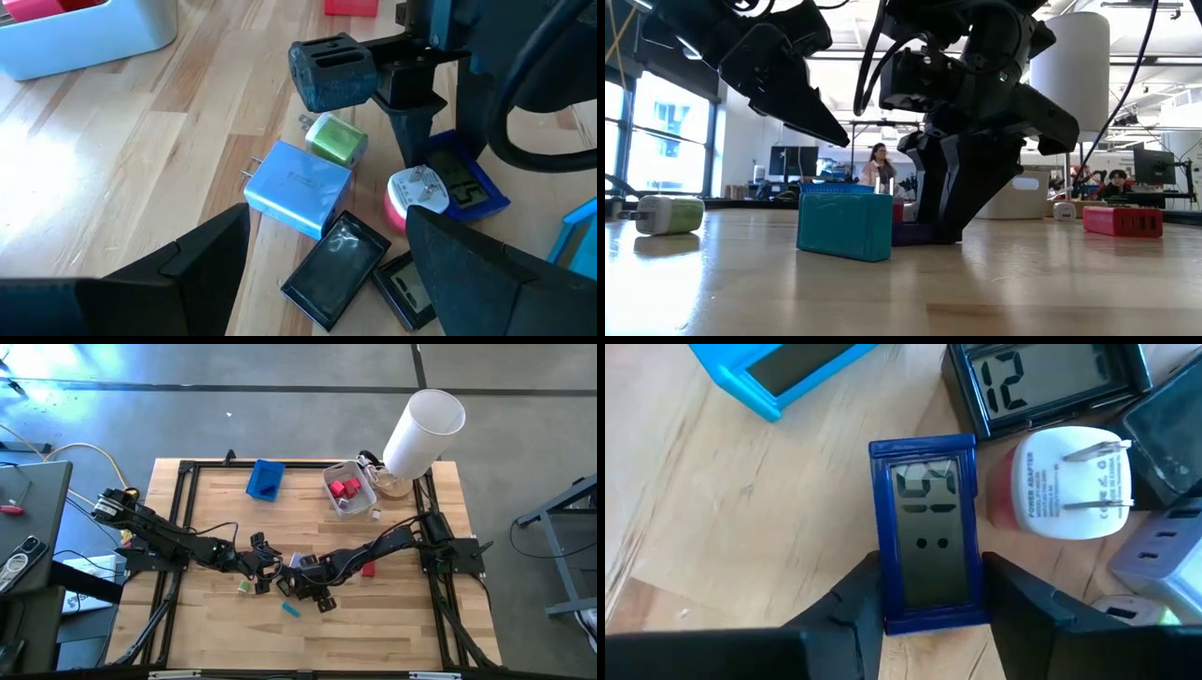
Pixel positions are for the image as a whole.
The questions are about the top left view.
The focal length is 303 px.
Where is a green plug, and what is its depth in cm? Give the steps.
Position in the image: (335, 140)
Edges: (321, 156), (340, 119)
Size in the image = √((340 − 321)² + (156 − 119)²) = 42 px
Actual size ≈ 2.9 cm
Distance = focal length × actual size ÷ size in the image = 303 × 2.9 ÷ 42 = 20.9 cm
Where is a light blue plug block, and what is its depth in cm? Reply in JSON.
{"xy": [299, 187], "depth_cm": 18.7}
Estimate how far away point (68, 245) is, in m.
0.209
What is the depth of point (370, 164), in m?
0.223
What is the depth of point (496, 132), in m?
0.112
